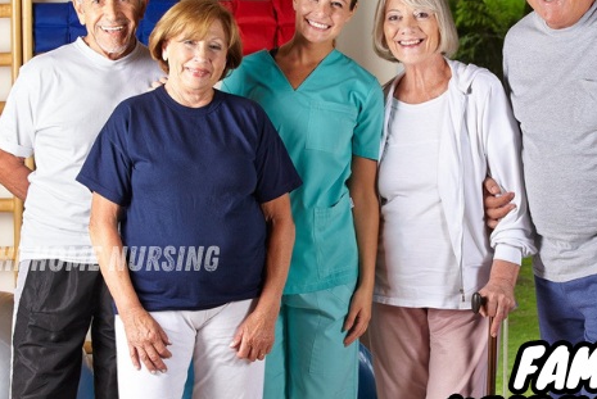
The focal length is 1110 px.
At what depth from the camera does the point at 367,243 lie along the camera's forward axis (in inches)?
97.8

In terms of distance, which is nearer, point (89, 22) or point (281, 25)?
point (89, 22)

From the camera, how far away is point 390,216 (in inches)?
98.0

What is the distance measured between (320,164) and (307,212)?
0.11m

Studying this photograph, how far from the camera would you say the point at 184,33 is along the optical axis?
218 cm

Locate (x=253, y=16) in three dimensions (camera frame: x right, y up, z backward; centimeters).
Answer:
(-13, 54, -325)

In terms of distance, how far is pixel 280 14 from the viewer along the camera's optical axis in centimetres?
325

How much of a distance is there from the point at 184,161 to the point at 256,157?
16 centimetres

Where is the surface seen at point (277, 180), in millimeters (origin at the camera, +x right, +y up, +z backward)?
(-42, 39, -2263)

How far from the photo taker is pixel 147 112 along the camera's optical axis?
7.22 ft

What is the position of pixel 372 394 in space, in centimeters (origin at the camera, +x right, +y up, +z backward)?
(20, -53, -300)

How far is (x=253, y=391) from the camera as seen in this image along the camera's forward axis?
2.28 meters

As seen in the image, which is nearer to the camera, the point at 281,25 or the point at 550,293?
the point at 550,293

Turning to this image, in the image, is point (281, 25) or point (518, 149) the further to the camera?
point (281, 25)

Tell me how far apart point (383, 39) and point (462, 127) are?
274 mm

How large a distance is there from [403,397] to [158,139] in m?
0.85

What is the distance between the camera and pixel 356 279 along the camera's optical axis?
2.50 m

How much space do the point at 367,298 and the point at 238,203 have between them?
0.46m

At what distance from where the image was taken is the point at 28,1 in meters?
3.29

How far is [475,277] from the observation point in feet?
8.02

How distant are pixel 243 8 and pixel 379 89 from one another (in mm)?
933
